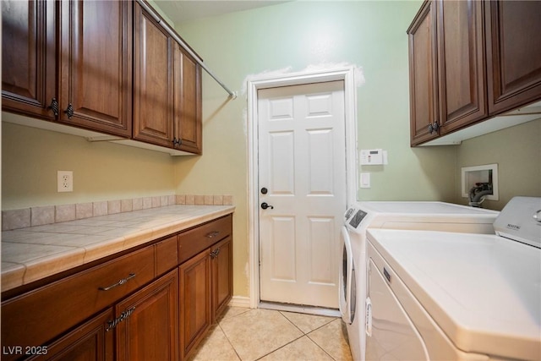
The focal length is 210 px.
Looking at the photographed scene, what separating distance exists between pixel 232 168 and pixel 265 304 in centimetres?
129

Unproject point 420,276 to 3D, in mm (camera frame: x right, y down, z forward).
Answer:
(381, 245, 545)

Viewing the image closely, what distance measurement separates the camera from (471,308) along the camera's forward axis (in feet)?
1.40

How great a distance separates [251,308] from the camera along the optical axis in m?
1.93

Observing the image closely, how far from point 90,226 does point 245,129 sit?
1.32 m

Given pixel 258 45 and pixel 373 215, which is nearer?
pixel 373 215

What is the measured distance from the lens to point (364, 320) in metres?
1.05

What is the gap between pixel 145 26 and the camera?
1.40 m

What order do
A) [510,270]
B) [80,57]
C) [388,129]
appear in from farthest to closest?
[388,129] → [80,57] → [510,270]

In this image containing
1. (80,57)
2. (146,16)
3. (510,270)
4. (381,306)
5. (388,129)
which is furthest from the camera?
(388,129)

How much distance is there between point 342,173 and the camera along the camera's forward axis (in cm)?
186

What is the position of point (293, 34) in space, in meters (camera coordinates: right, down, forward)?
(0.20, -1.29, 1.89)

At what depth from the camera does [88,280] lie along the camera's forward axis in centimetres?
76

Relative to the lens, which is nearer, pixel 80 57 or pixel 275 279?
pixel 80 57

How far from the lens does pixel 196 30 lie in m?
2.09

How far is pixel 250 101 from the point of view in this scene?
77.2 inches

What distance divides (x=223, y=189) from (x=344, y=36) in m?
1.69

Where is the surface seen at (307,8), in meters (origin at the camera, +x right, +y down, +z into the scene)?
(0.32, -1.49, 1.86)

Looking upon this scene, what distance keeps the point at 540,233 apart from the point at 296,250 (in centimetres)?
146

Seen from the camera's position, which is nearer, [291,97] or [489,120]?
[489,120]

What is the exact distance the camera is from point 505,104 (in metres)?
0.85

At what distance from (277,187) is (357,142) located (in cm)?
78

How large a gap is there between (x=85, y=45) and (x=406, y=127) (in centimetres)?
209
